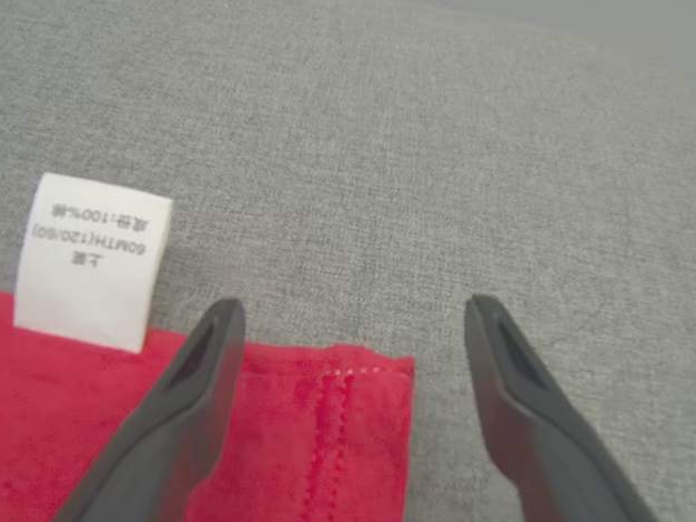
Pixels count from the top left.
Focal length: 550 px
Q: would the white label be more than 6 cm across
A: Nope
